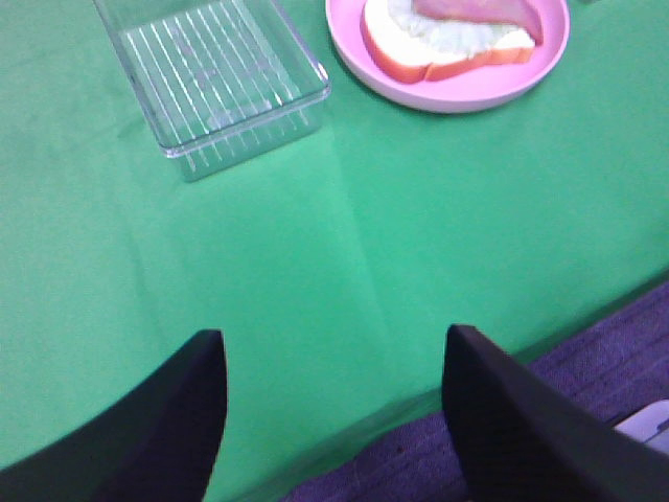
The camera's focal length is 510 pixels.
Pointing the fingers straight at the plate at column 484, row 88 calls for a shift of 5.4 inches to the right and 1.0 inches up.
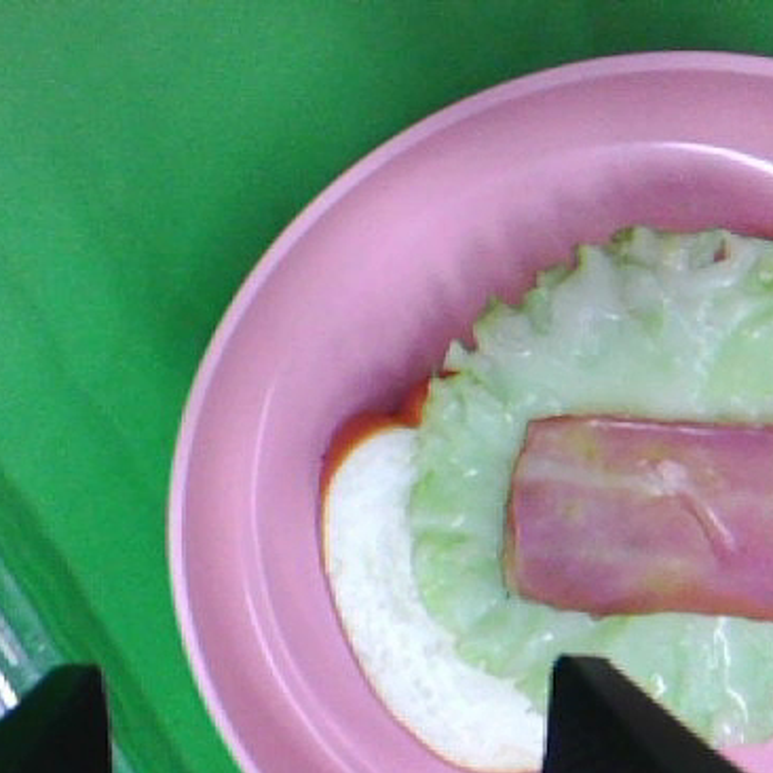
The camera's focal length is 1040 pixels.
Pointing the fingers straight at the plate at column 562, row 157 calls for a shift of 2.2 inches to the right and 2.1 inches up.
